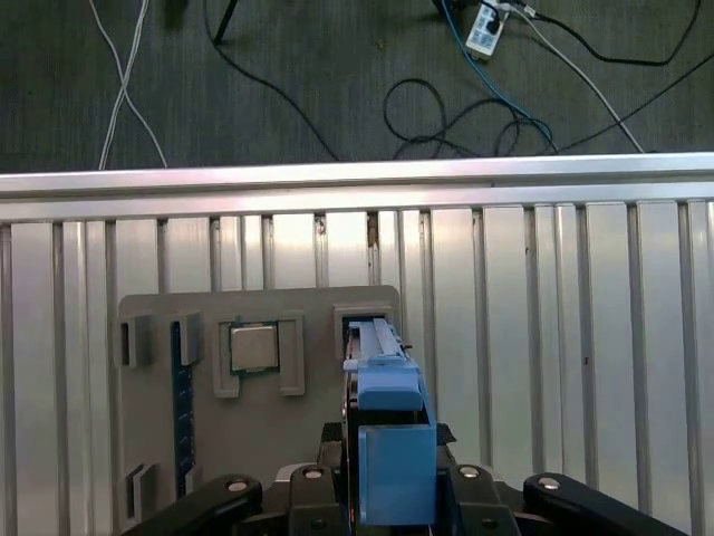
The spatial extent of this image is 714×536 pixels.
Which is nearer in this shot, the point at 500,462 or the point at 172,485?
the point at 172,485

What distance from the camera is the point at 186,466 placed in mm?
312

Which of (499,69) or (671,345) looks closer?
(671,345)

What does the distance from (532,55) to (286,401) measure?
4.030 ft

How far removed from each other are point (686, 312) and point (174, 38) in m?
1.305

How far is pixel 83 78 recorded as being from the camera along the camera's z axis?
1185 mm

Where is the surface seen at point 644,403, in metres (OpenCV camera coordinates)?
(0.222, 0.100, 0.335)

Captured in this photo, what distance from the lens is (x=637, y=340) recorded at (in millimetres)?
337

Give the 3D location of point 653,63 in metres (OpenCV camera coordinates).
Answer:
(0.820, -0.576, 1.201)

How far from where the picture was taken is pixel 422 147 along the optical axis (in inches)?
46.74

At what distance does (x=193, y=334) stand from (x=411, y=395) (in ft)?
0.761

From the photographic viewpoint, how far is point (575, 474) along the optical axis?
1.091 feet

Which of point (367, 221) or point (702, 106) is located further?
point (702, 106)

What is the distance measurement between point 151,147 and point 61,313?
3.203 ft

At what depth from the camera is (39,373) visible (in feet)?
1.090

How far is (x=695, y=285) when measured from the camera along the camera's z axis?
1.101ft

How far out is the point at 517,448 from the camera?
33.3 centimetres

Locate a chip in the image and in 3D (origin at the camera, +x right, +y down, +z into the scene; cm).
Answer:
(254,347), at (-7.1, 5.3, 31.6)
